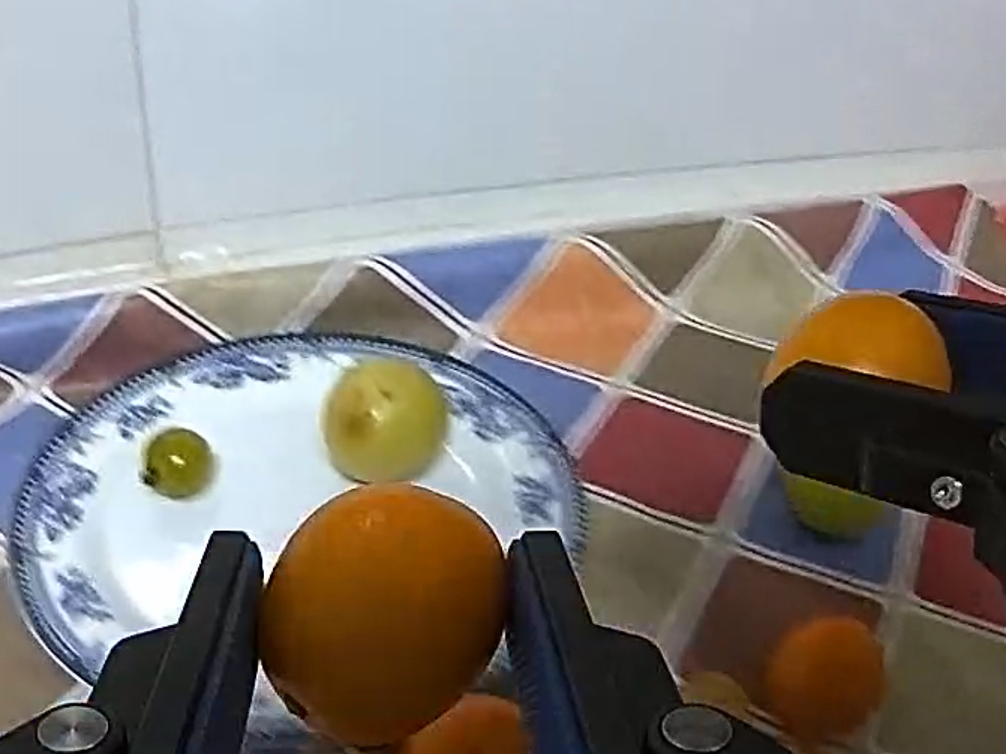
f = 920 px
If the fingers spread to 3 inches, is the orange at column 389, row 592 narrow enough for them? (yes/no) Yes.
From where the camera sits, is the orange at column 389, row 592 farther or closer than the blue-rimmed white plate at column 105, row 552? closer
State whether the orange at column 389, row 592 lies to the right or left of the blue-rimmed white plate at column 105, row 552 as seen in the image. right
